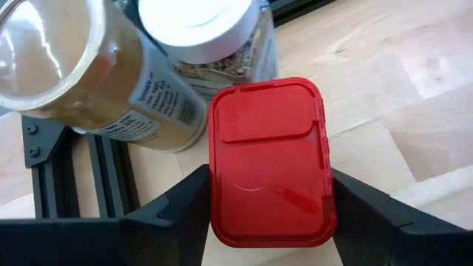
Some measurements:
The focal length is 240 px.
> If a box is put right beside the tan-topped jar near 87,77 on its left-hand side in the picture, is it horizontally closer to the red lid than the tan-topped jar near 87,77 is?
No
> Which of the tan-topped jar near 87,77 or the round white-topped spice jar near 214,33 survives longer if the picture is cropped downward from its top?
The tan-topped jar
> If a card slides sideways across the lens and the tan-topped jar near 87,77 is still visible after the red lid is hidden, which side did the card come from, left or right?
Right
